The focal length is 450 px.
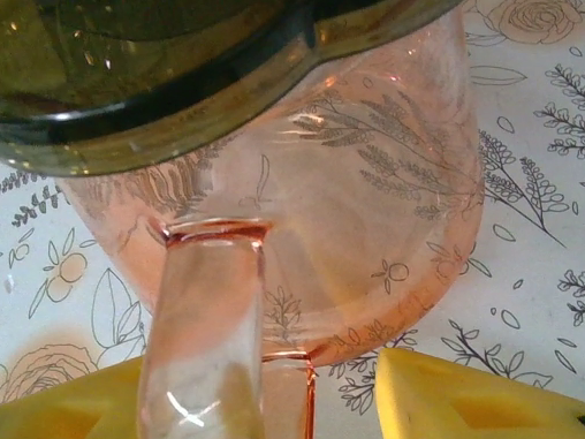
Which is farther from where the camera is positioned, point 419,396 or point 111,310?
point 111,310

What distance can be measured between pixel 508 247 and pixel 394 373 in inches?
2.36

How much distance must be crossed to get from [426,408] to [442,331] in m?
0.052

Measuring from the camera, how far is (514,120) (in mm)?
140

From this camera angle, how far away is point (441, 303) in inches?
4.75

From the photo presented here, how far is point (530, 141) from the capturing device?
136mm

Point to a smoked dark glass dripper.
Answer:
(189,51)

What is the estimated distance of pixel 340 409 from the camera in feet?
0.375

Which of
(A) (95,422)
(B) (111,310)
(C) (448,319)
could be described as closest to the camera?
(A) (95,422)

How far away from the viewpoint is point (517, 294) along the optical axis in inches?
4.64

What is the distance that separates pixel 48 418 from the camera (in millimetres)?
69

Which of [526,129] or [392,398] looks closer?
[392,398]

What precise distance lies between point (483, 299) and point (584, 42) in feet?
0.314

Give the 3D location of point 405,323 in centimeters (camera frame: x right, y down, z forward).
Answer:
(2.9, 2.7, 11.9)

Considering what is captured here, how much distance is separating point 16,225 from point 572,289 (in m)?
0.181

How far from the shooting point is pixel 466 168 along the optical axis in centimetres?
13.2

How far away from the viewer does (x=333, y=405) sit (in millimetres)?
115

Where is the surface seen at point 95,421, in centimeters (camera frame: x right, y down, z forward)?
(-3.1, 3.2, 7.1)
